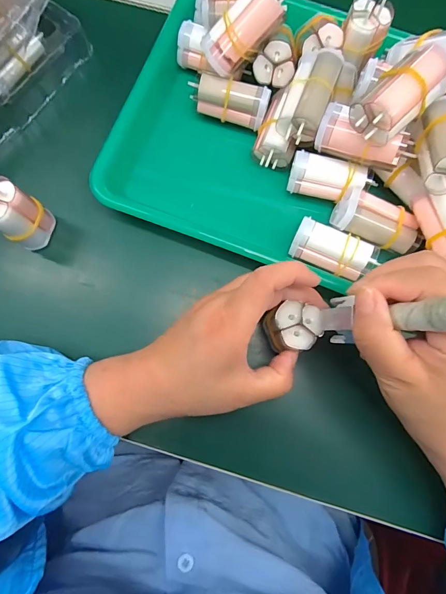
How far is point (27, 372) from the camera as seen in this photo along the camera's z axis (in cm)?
25.2

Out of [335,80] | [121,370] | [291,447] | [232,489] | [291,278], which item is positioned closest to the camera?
[291,278]

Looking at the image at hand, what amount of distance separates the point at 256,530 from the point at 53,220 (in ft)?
1.130

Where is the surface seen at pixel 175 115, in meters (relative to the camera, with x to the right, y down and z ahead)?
(-0.043, -0.164, 0.328)

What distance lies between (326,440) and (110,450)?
17.9 cm

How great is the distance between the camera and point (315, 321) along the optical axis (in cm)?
24.9

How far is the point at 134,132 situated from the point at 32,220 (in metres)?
0.115

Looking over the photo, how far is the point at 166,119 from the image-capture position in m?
0.326

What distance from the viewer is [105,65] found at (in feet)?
1.190

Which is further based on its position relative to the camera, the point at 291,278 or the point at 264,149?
the point at 264,149

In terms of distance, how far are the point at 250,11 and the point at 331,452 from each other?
357 millimetres

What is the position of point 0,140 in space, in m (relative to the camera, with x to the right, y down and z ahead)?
(-0.210, -0.148, 0.343)

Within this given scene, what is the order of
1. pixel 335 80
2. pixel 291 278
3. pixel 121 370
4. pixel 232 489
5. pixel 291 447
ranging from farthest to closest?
pixel 232 489 → pixel 291 447 → pixel 335 80 → pixel 121 370 → pixel 291 278

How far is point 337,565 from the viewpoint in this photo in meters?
0.378

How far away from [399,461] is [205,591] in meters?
0.185

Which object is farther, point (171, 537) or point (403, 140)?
point (171, 537)

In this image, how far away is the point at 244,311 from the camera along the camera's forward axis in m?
0.221

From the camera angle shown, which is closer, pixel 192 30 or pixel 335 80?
pixel 335 80

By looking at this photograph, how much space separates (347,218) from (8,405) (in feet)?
0.894

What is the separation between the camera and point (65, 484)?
0.258m

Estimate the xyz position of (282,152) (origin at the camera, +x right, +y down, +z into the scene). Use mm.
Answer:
(51, -123, 312)

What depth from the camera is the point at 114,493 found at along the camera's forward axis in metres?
0.395

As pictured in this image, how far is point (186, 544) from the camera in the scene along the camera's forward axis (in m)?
0.300
